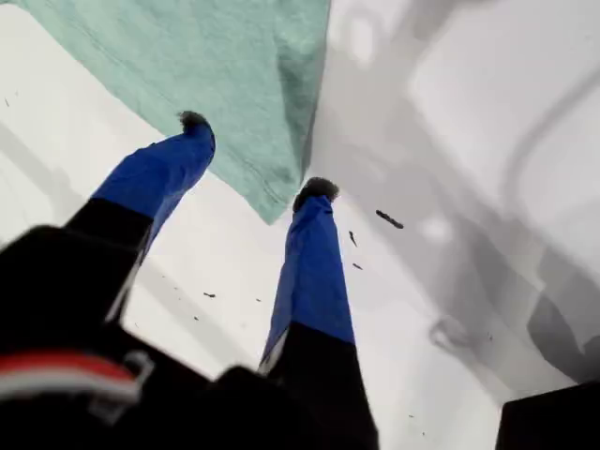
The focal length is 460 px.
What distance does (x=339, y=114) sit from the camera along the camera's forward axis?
0.717 feet

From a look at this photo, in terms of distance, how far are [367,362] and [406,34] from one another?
17.7 cm

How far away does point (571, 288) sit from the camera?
19.8 cm

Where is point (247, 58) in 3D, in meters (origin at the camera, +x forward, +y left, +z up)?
(0.235, 0.026, 0.085)

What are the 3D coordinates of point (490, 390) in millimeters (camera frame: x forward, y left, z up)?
(236, -99, -84)

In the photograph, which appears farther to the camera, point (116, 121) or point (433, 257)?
point (116, 121)

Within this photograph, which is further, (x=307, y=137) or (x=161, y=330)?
(x=161, y=330)

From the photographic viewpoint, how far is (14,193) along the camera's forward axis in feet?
1.377

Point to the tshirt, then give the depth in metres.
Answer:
[235,84], 0.245 metres

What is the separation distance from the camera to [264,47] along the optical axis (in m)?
0.226

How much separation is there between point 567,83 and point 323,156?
107mm

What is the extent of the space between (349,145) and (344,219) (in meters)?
0.040

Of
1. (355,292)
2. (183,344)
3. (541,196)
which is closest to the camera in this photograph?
(541,196)

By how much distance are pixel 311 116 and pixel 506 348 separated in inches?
5.77

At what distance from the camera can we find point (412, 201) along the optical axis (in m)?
0.217

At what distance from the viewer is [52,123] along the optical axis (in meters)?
0.348

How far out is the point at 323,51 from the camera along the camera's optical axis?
0.209 metres

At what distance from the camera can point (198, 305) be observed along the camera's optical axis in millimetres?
328
